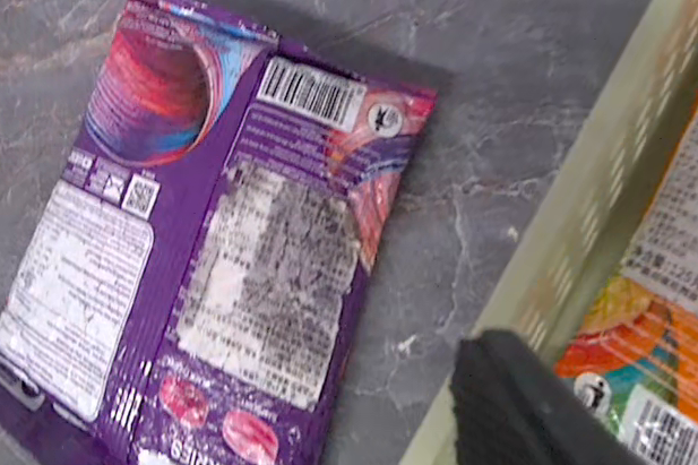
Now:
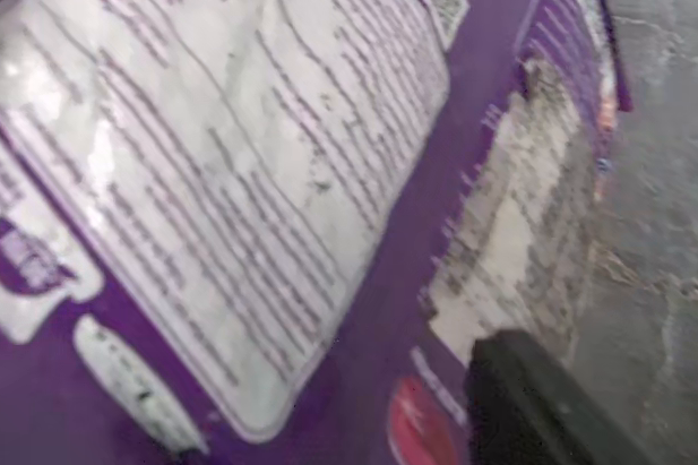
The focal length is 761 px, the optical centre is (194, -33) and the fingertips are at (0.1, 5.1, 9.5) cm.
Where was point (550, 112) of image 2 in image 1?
[251, 192]
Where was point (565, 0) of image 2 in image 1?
[262, 112]
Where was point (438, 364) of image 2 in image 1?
[186, 362]
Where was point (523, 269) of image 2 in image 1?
[239, 293]
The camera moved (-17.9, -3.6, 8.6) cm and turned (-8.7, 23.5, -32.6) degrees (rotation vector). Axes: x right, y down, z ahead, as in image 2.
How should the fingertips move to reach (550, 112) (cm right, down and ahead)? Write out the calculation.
Match in image 1: (251, 192)
Lens distortion: small
Corrected for the turn = (251, 192) rotated by (8.7, -23.5, 32.6) degrees = (-159, -7)
Disparity in x = -159 − 550 = -709 px
Pixels from centre = -159 − 194 = -353 px
Depth = (focal length × move right − pixels from centre × move ahead) / disparity = (761 × (-17.9) − (-353) × 8.6) / (-709) = (-13621.9 − (-3035.8)) / (-709) = -10586.1 / (-709) = 14.9 cm
Right of the camera ≈ 7.0 cm
Down from the camera ≈ 2.7 cm
Offset = (right, down, depth) − fingertips = (7.0, 2.7, 14.9) − (0.1, 5.1, 9.5) = (6.9, -2.4, 5.4) cm
Between the fingers? no
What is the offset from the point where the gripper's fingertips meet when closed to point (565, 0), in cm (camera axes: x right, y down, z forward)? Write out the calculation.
Match in image 1: (262, 112)
Lens distortion: small
Corrected for the turn = (262, 112) rotated by (8.7, -23.5, 32.6) degrees = (-103, -71)
Disparity in x = -103 − 565 = -668 px
Pixels from centre = -103 − 194 = -297 px
Depth = (focal length × move right − pixels from centre × move ahead) / disparity = (761 × (-17.9) − (-297) × 8.6) / (-668) = (-13621.9 − (-2554.2)) / (-668) = -11067.7 / (-668) = 16.6 cm
Right of the camera = (x − centre x) × depth / focal length = (565 − 194) × 16.6 / 761 = 8.1 cm
Down from the camera = (y − centre y) × depth / focal length = (0 − (-33)) × 16.6 / 761 = 0.7 cm
Offset = (right, down, depth) − fingertips = (8.1, 0.7, 16.6) − (0.1, 5.1, 9.5) = (8.0, -4.4, 7.1) cm
Between the fingers? no
